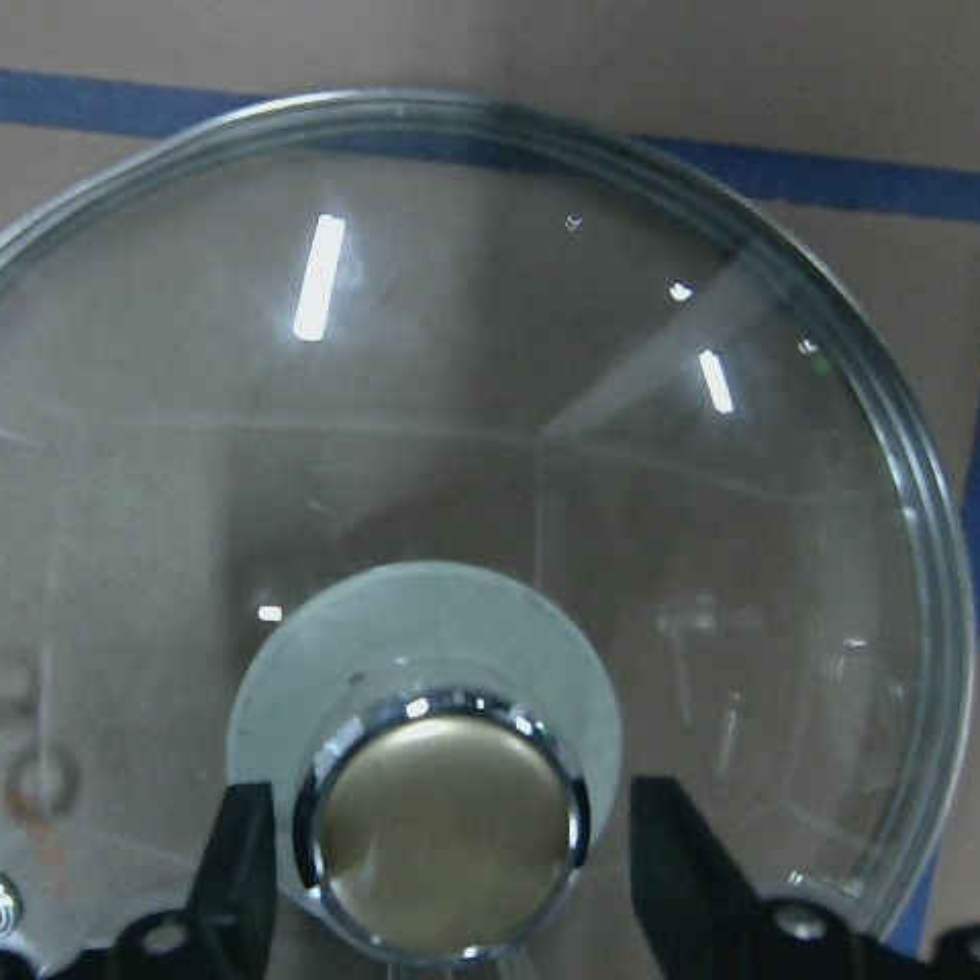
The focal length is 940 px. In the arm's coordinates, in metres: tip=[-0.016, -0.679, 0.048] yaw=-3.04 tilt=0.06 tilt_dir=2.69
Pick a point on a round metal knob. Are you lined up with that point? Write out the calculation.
Round metal knob: at (437, 807)
Going straight down, the gripper lands at: (448, 832)
Offset right in the image ≈ -0.003 m
Offset up in the image ≈ 0.012 m
Image right, in the arm's axes = (cos(yaw), sin(yaw)) = (cos(-3.04), sin(-3.04)) = (-0.995, -0.101)
Image up, in the arm's axes = (-sin(yaw), cos(yaw)) = (0.101, -0.995)
Move = offset right × image right + offset up × image up = -0.003 × (-0.995, -0.101) + 0.012 × (0.101, -0.995) = (0.004, -0.012) m
Goal = tip + move = (-0.016, -0.679) + (0.004, -0.012) = (-0.012, -0.691) m
Length of the move = √(0.004² + (-0.012)²) = 0.013 m
Lined up (within 0.02 m)? 0.013 < 0.02, so yes
